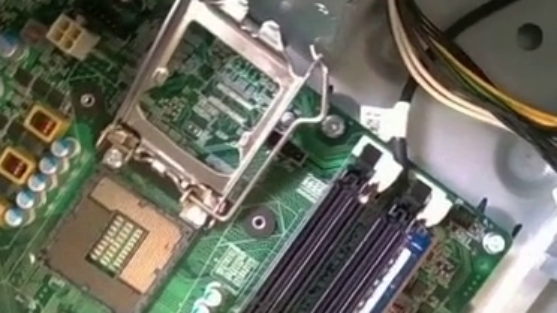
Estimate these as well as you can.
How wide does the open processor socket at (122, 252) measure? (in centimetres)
About 4.1 centimetres
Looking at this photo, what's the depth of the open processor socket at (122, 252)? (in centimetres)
About 21.4 centimetres
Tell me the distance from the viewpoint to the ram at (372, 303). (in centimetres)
About 19.0 centimetres
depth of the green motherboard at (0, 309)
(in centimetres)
About 21.6 centimetres
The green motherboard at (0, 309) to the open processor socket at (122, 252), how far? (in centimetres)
About 5.0 centimetres
